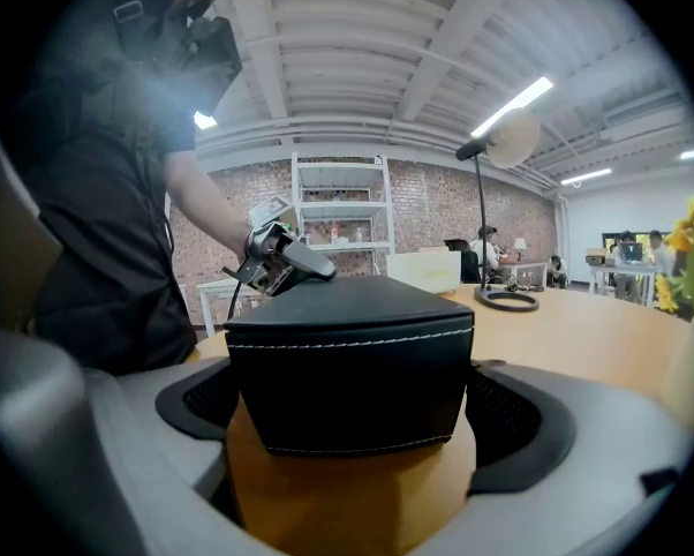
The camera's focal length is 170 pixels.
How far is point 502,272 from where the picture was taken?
I'd say 182.0 centimetres.
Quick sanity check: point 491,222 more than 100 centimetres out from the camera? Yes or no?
Yes.
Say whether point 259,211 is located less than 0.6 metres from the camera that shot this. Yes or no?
Yes.
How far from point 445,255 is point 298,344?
Best guess: 48.2 centimetres.
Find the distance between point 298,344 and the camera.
I'd estimate 6.6 centimetres.
